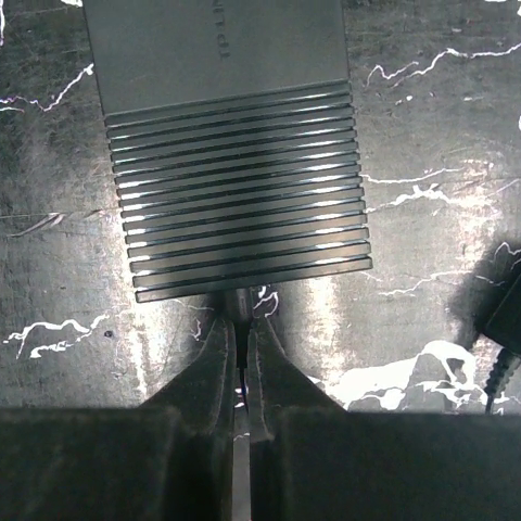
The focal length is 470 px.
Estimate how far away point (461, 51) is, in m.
0.145
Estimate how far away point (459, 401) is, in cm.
16.4
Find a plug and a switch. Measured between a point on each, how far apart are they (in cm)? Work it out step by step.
Plug: at (243, 301), depth: about 14.7 cm
Switch: at (233, 163), depth: about 11.5 cm
Difference in the image plane: about 3.6 cm
Depth difference = 14.7 - 11.5 = 3.2 cm
Straight-line distance = sqrt(difference in the image plane^2 + depth difference^2) = sqrt(3.6^2 + 3.2^2) = 4.8 cm
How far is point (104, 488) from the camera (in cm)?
3.0
